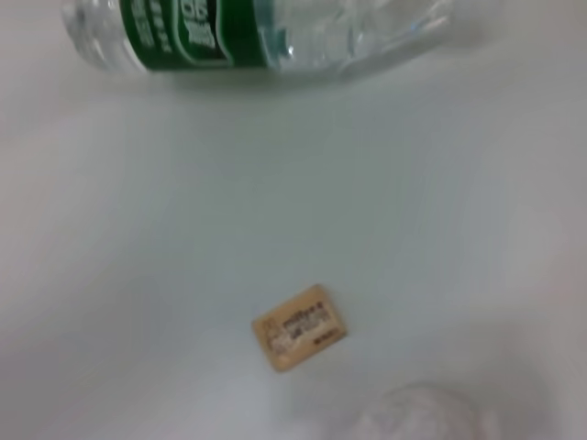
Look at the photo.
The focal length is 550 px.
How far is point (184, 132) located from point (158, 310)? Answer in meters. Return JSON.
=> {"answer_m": 0.083}
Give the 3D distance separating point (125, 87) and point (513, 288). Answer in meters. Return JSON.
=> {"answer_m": 0.198}
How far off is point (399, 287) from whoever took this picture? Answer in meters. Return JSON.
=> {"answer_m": 0.224}
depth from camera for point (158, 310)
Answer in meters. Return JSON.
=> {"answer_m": 0.237}
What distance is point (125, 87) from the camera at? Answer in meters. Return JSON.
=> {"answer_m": 0.271}
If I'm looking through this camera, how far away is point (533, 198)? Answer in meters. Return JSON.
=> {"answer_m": 0.227}
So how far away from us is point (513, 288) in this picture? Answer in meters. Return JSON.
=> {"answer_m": 0.218}
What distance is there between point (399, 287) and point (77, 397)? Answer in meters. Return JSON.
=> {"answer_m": 0.140}
